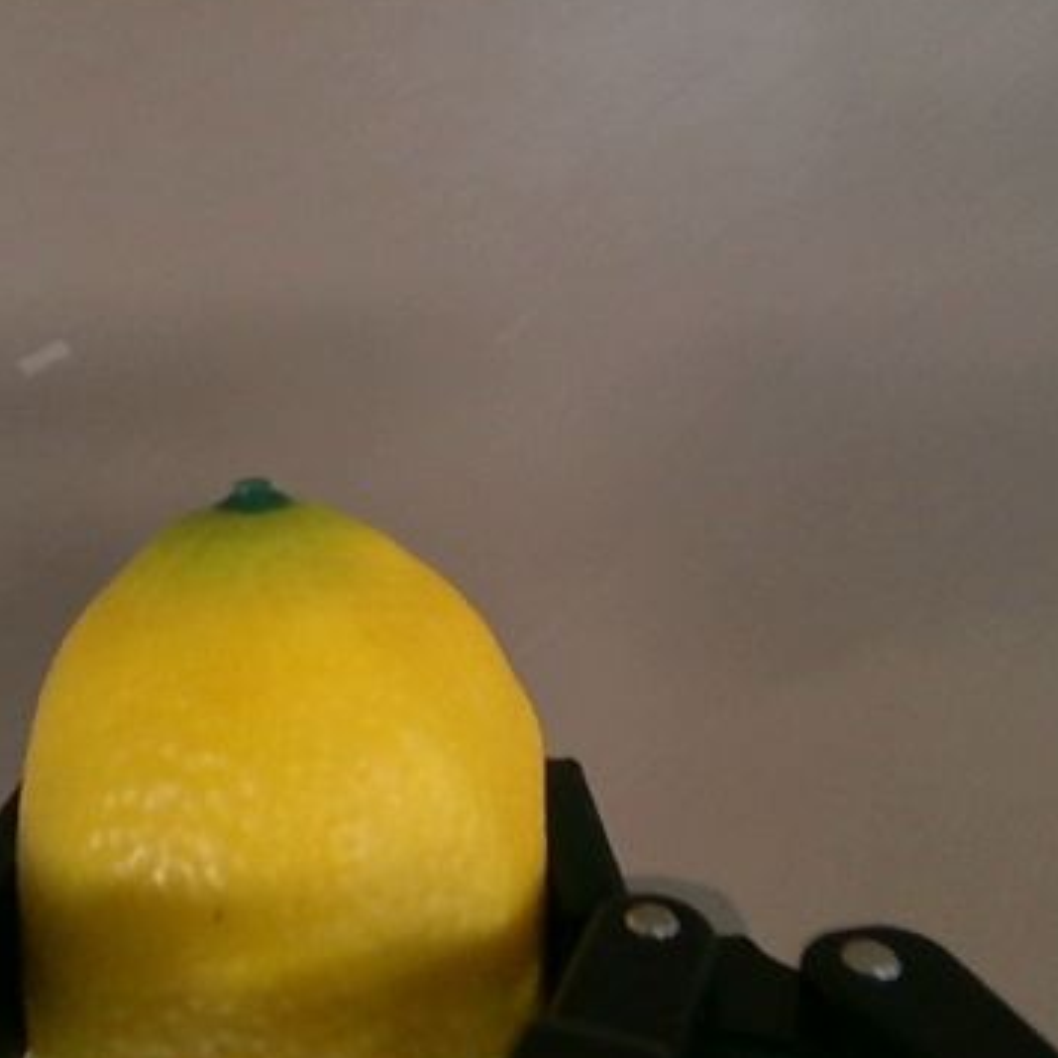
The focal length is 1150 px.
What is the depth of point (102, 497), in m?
0.296
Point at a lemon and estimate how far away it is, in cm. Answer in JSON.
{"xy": [283, 780], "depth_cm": 10.7}
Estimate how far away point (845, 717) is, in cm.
30.6
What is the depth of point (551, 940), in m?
0.124
